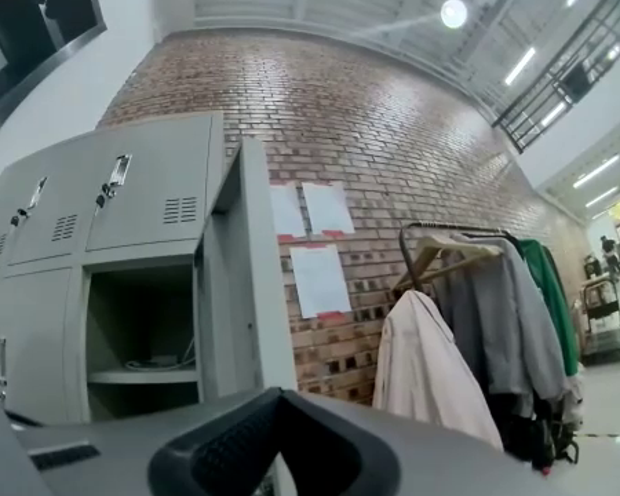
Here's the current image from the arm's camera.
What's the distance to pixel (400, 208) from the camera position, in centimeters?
The camera is separated from pixel (400, 208) by 115.7 cm.

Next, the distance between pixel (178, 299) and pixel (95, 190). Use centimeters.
Straight-line distance, pixel (178, 299) to pixel (95, 190): 39.6 cm.

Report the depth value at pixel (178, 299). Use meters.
In camera coordinates, pixel (178, 299) has a depth of 0.567 m.

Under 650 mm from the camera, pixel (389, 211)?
no

